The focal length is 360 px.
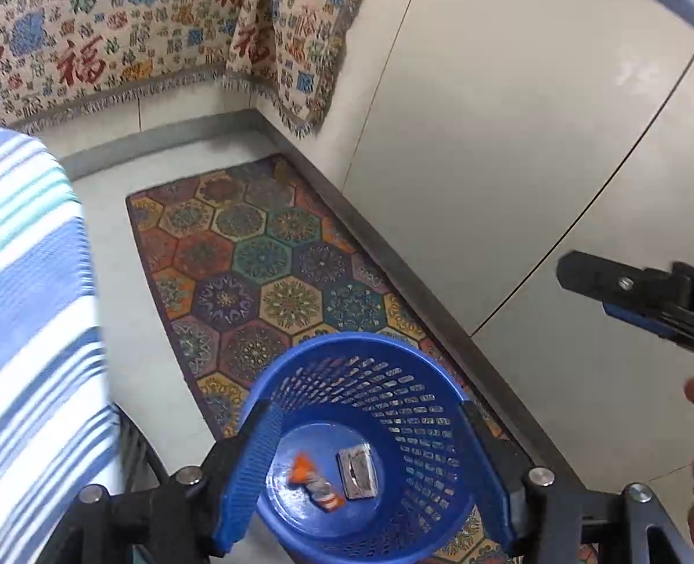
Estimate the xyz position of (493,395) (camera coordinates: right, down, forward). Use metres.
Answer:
(0.281, 0.216, 0.615)

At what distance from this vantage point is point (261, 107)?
0.921 metres

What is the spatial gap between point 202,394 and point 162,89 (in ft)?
2.405

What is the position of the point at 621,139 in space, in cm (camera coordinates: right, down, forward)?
(31.7, -17.7, 30.0)

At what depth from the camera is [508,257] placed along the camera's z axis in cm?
49.8

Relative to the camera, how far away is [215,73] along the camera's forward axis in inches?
30.64

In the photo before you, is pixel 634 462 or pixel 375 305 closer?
pixel 634 462

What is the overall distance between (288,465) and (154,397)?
25.3 cm

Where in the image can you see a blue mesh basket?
(416, 403)

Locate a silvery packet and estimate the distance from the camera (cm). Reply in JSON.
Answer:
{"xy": [356, 472], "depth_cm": 48.5}

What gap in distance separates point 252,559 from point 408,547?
272mm

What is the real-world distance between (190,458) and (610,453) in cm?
68.6

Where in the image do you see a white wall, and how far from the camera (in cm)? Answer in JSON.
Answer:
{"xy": [517, 141], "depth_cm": 42.0}

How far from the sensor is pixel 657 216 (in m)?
0.293

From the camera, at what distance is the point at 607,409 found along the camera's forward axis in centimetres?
41.2

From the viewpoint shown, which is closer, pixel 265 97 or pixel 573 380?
pixel 573 380

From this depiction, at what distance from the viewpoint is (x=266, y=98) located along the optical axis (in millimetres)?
842

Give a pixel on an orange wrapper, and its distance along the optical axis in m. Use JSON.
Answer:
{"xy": [312, 484], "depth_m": 0.466}

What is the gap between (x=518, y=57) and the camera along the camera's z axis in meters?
0.363

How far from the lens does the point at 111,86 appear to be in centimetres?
60.6
